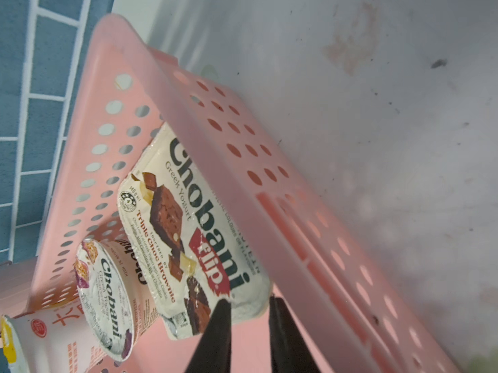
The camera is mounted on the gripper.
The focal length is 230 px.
side offset the round Chobani cup located at 120,313: Left 8.8 centimetres.
the round Chobani cup located at 120,313 camera distance: 16.0 centimetres.
